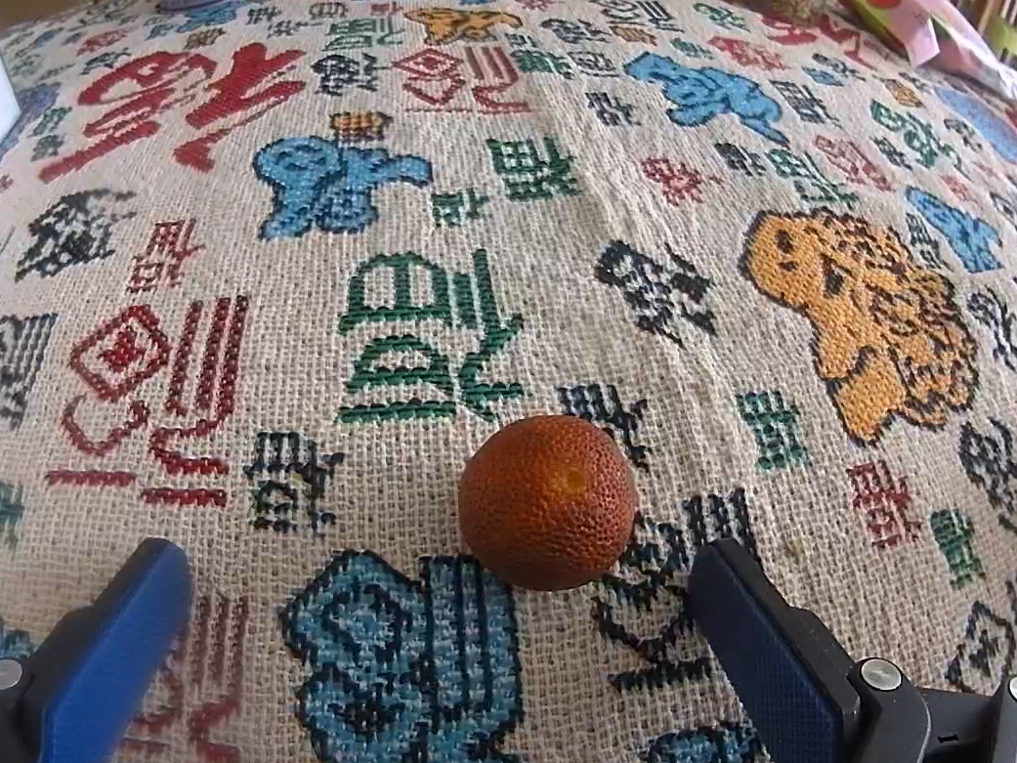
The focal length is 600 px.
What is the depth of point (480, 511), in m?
0.099
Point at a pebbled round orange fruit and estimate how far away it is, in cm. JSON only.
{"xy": [548, 496], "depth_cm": 9.4}
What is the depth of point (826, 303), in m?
0.151
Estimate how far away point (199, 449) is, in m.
0.128
